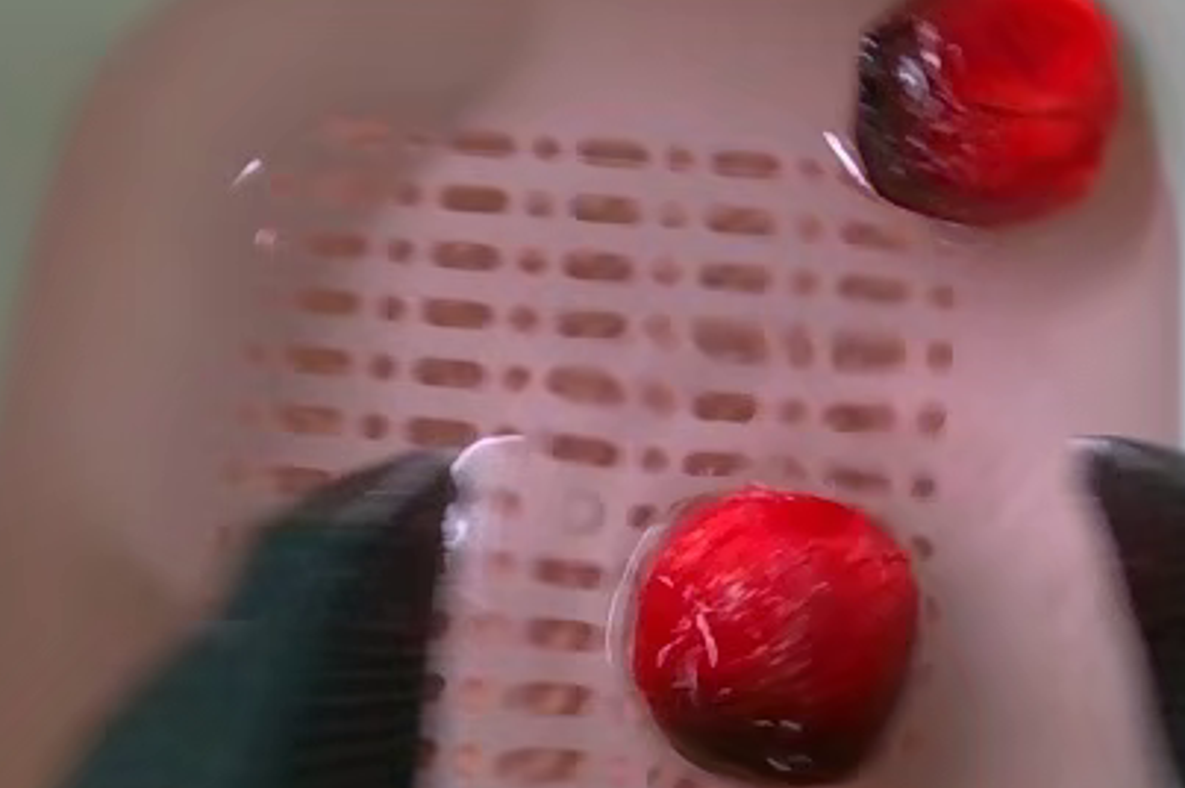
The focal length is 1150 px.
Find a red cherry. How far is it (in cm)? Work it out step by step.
Position in the image: (777, 598)
Edges: (742, 774), (804, 495)
Size in the image = √((804 - 742)² + (774 - 495)²) = 286 px
Physical size ≈ 2.9 cm
Distance from the camera = focal length × physical size / size in the image = 1150 × 2.9 / 286 = 11.7 cm
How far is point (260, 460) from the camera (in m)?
0.14
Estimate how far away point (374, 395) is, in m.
0.14
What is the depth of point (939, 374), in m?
0.14
